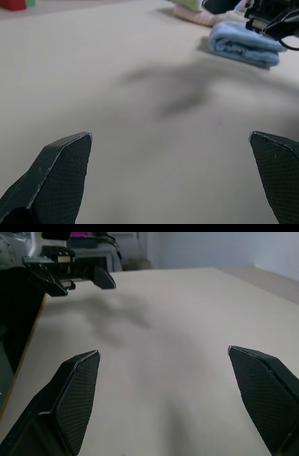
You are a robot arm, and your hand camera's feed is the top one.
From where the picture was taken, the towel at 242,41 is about 45.5 centimeters away.
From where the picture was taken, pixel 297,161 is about 6.8 centimeters away.
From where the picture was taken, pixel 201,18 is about 64.6 centimeters away.
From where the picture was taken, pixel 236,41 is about 46.4 centimeters away.
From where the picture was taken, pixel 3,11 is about 51.2 centimeters away.
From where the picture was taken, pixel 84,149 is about 9.3 centimeters away.
